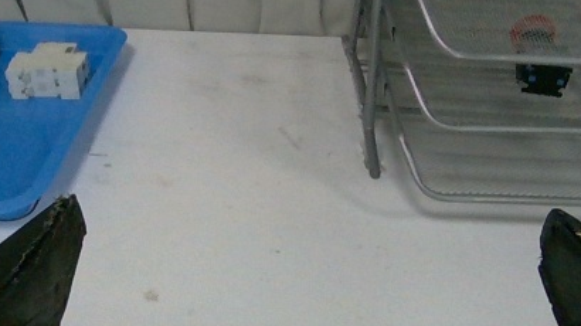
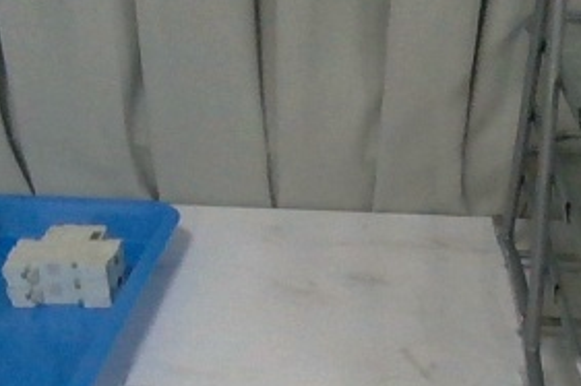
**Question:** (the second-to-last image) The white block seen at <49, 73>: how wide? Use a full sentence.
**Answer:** The white block seen at <49, 73> measures 3.3 inches across.

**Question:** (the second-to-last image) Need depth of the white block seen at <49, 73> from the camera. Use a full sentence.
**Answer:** The distance between the lens and the white block seen at <49, 73> is 23.4 inches.

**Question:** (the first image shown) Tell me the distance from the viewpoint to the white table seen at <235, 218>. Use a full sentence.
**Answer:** Along the camera's viewing axis, the white table seen at <235, 218> is 18.1 inches out.

